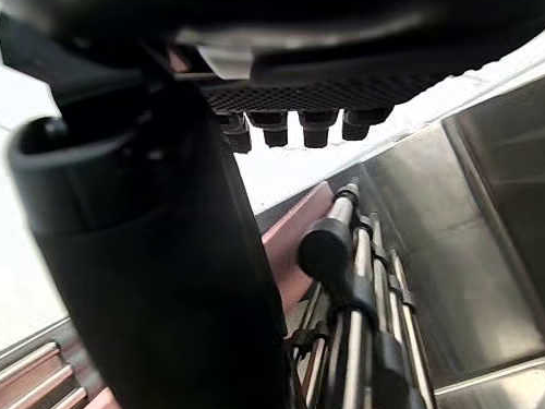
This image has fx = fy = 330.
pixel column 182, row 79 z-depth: 6.2 centimeters
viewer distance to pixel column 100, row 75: 5.4 centimeters
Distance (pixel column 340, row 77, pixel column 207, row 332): 5.6 centimeters
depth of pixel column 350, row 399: 6.0 centimeters
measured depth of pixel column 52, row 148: 5.2 centimeters
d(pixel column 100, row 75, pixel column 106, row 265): 3.0 centimeters
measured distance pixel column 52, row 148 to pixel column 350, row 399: 6.5 centimeters
